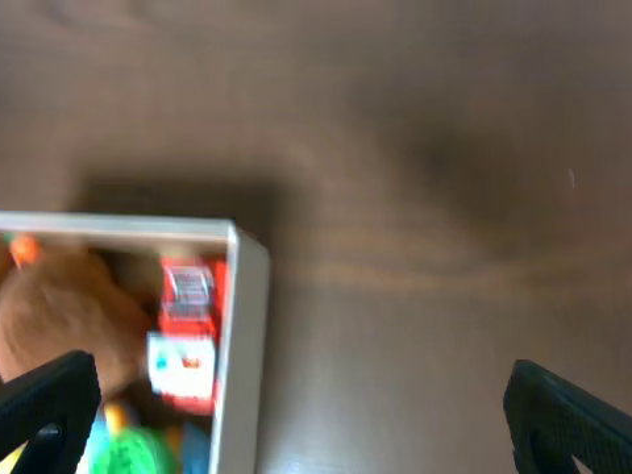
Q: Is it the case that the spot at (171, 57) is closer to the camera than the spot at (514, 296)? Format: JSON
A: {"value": false}
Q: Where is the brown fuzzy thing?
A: The brown fuzzy thing is inside the light-coloured box at the left of the view.
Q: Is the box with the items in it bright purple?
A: No, the box is a light whitish grey, not purple.
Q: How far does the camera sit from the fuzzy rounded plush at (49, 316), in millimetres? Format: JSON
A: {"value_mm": 241}
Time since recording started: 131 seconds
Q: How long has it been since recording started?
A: It has been 131 seconds since recording started.
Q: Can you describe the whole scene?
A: A blurry view looks down on a dark brownish surface that is mostly bare. At the lower left is a pale open box holding an assortment of colourful items, and black gripper fingers show at both lower edges.
